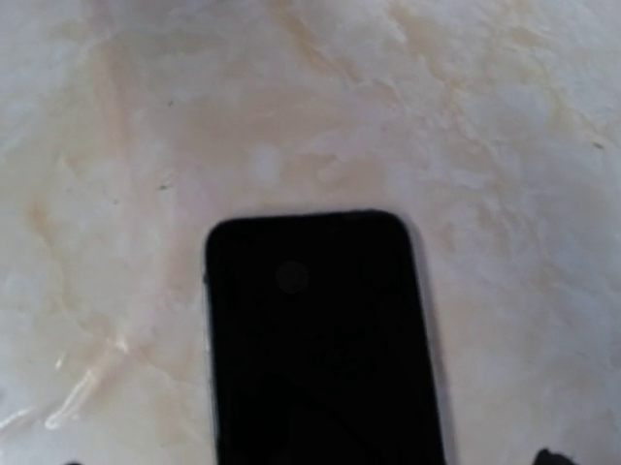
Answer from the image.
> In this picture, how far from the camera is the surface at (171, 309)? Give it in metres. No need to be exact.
0.16
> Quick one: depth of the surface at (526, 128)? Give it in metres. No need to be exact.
0.20
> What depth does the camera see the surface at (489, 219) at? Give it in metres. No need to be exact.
0.18
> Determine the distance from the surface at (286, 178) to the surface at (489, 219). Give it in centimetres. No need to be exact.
8
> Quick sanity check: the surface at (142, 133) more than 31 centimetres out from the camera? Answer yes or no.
No.
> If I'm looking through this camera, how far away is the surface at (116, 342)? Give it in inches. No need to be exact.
6
